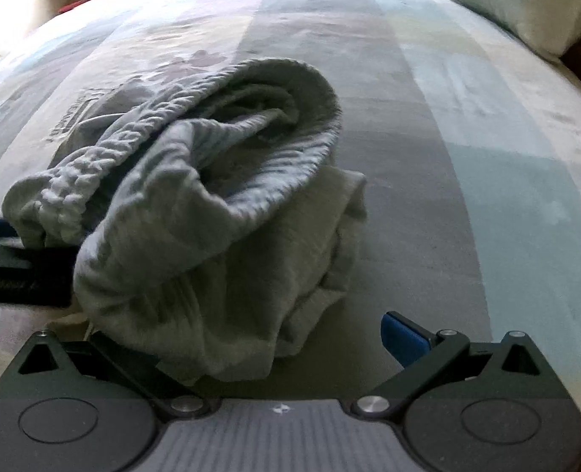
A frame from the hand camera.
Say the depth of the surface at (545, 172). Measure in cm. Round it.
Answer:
25 centimeters or so.
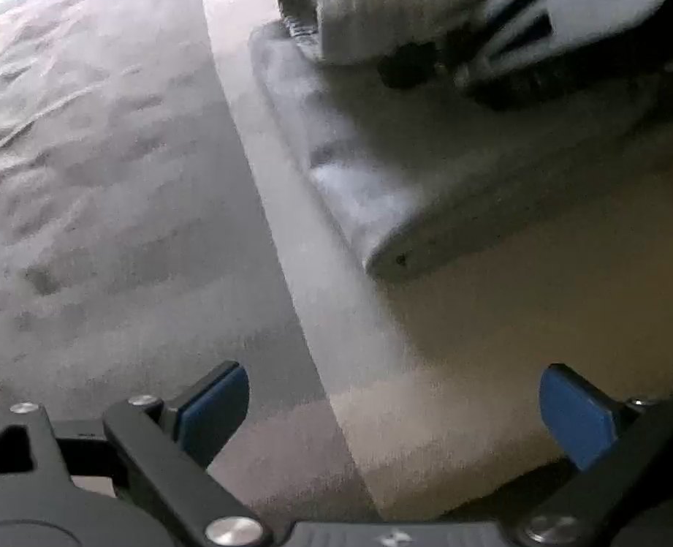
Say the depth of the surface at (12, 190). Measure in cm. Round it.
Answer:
31 centimeters or so.
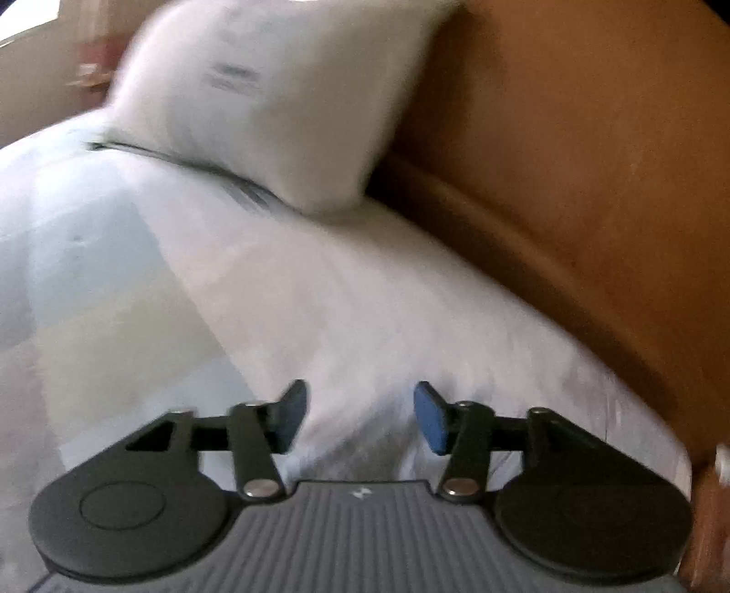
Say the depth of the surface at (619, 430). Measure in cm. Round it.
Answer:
27 centimeters or so.
